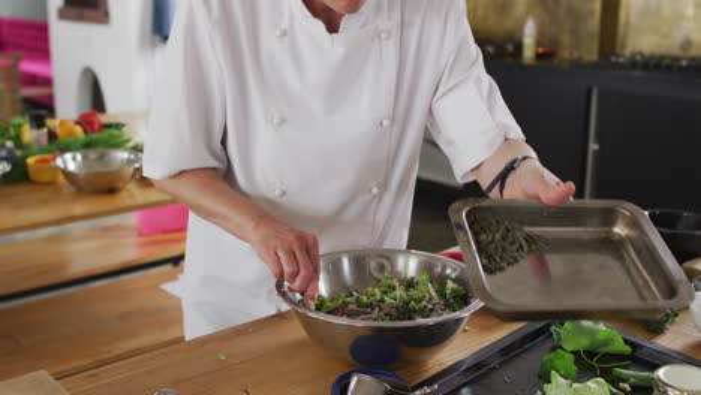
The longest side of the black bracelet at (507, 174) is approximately 0.08 m.
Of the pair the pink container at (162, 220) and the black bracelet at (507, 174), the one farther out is the pink container.
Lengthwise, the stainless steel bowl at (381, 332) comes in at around 0.27 m.
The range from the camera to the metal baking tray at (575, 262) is 1.59 m.
